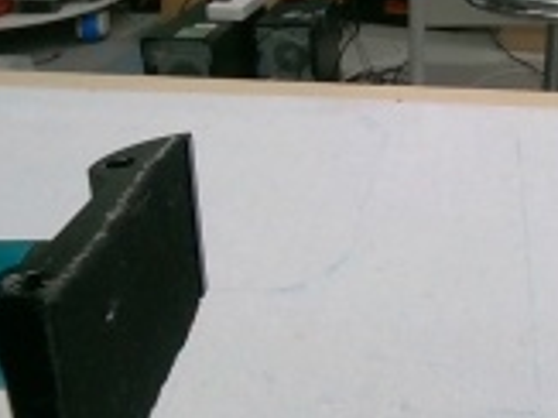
Operator: For this photo, is the point at [35, 406] or the mat at [487, 238] closer to the camera?
[A] the point at [35, 406] [B] the mat at [487, 238]
Robot: A
Operator: From the camera, how far is the point at [268, 152]?
[A] 0.592 metres [B] 0.396 metres
Robot: B
Operator: Quick one: depth of the point at [405, 193]?
[A] 0.887 metres [B] 0.347 metres [C] 0.555 metres [D] 1.419 metres
Robot: B
